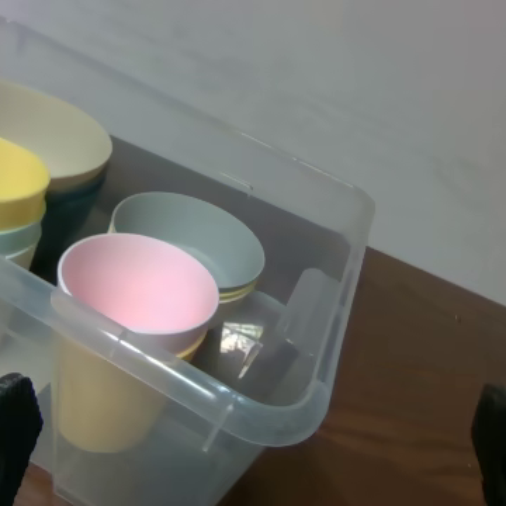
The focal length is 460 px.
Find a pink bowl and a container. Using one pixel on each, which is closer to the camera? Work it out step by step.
Pink bowl: pixel (130, 274), depth ≈ 22.9 cm
Container: pixel (248, 408), depth ≈ 13.4 cm
Depths: 13.4 < 22.9
Closer to the camera: container
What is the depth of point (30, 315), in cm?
14.8
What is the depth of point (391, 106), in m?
0.513
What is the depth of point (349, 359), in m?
0.400
